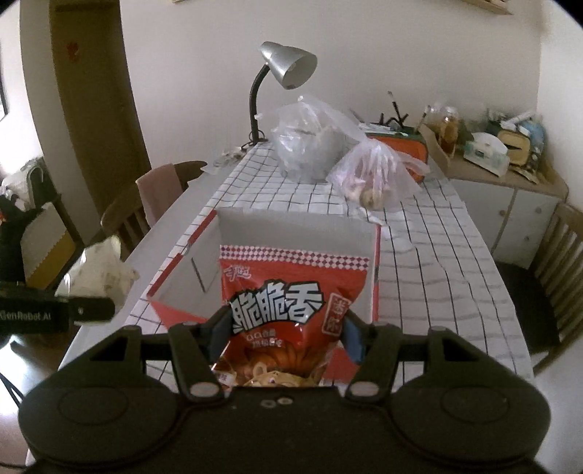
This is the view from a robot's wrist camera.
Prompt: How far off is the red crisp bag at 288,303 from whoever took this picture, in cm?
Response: The red crisp bag at 288,303 sits about 12.5 cm away.

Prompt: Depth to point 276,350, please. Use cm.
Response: It's roughly 12.0 cm from the lens.

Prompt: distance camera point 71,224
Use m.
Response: Around 1.514 m.

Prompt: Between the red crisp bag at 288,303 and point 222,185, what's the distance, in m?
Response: Around 0.674 m.

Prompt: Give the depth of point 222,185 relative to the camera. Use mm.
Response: The camera is 741 mm from point 222,185.

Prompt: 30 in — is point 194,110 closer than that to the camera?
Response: no

